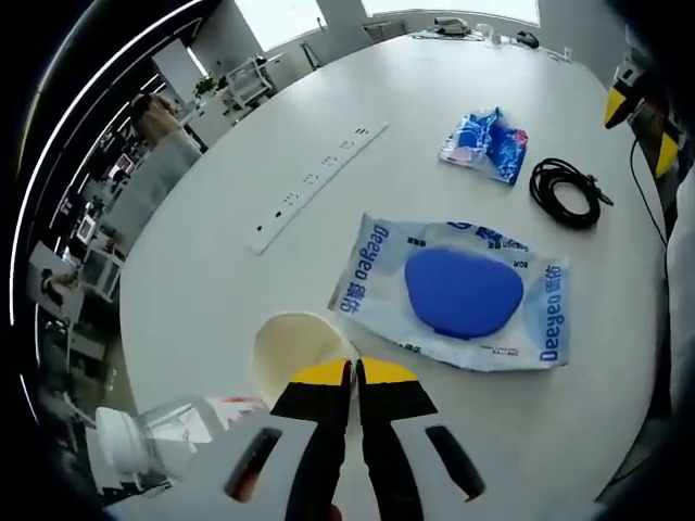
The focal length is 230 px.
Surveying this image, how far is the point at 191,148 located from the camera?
1.739 metres

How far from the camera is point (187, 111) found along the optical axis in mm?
2086

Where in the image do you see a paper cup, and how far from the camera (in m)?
(295,345), 0.130 m

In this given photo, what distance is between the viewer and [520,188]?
8.39 inches

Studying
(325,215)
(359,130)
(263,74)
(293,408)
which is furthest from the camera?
(263,74)

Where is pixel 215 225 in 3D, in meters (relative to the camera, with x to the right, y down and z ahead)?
(-0.244, -0.058, 0.348)

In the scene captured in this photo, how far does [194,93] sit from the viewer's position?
1924mm

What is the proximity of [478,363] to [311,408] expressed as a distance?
0.139 metres

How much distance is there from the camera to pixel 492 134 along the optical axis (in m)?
0.233

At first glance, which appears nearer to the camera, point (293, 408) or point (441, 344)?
point (293, 408)

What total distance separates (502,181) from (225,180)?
0.502 metres

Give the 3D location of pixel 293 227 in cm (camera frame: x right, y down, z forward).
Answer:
(-7.7, -3.9, 28.2)

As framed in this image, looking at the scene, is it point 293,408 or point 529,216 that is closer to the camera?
point 293,408

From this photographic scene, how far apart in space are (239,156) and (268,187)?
21.4 centimetres

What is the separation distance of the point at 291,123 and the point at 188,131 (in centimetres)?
255.0

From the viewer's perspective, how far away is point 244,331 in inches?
9.13

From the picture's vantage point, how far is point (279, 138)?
0.429m

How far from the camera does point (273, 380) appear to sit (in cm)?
12.0
